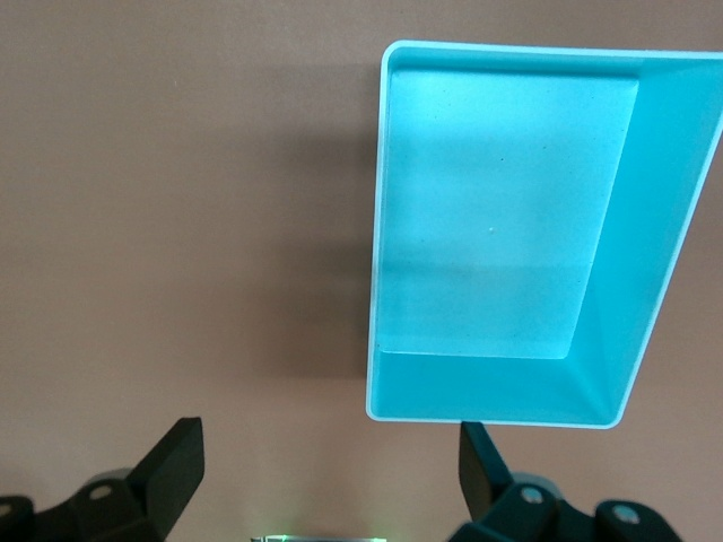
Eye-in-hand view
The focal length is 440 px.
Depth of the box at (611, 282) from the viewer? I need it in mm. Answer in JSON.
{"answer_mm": 420}
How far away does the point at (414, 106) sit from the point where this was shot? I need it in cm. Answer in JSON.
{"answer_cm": 39.3}
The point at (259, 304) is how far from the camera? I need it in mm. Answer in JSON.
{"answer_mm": 475}
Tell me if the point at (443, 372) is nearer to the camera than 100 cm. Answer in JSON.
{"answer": true}
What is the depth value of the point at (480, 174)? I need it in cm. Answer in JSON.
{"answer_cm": 41.7}
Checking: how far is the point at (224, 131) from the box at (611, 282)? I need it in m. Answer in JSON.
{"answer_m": 0.395}
